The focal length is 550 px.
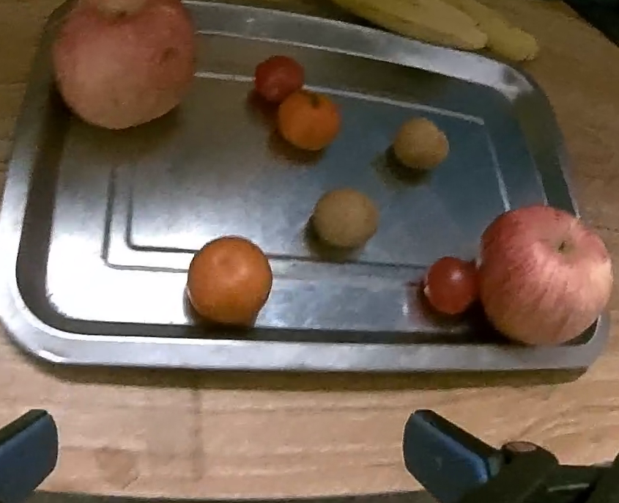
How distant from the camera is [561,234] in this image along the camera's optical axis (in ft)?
0.684

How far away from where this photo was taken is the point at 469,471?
0.347ft

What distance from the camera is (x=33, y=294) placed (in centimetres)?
17.9

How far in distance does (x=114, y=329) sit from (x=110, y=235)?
4.1cm

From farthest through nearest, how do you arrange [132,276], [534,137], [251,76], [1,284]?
[534,137] → [251,76] → [132,276] → [1,284]

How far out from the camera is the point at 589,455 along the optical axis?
0.232 meters

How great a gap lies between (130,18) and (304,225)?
0.373ft

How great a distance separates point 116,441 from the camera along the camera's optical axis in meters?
0.171

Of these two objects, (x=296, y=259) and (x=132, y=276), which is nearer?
(x=132, y=276)

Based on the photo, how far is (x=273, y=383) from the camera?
20.0 cm

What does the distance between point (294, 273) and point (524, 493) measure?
15.4 centimetres

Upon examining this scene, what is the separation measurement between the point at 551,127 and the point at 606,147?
7.1 cm

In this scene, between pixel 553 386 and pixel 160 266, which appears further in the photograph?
pixel 553 386

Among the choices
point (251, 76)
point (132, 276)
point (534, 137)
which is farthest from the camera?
point (534, 137)

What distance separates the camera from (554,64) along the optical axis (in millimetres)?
371

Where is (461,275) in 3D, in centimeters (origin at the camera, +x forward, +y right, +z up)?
(22.8, 6.6, -1.0)

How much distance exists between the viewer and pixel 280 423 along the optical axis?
0.195 m

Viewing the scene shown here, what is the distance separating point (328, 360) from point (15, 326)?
114mm

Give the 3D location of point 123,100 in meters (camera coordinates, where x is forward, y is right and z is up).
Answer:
(0.201, -0.073, 0.061)

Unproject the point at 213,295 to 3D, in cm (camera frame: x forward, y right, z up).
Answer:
(18.8, -3.4, -1.6)

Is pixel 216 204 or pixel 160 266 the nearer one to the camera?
pixel 160 266

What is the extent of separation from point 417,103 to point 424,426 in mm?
212

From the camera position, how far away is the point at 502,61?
1.064 ft
